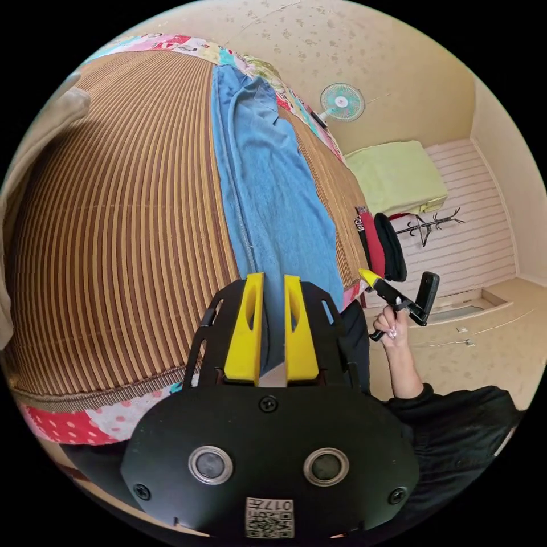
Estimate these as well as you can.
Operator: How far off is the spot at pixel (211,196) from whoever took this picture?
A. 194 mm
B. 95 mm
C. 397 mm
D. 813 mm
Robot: A
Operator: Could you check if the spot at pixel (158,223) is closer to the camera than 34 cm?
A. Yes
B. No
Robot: A
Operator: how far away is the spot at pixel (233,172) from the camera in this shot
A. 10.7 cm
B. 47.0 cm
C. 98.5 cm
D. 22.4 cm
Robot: D
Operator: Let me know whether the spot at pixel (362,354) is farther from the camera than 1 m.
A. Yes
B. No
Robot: B
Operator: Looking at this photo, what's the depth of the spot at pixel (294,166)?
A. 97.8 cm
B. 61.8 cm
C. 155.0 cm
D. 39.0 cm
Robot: D
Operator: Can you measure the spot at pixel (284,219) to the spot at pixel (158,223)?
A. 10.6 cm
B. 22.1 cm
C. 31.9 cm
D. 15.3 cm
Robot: B
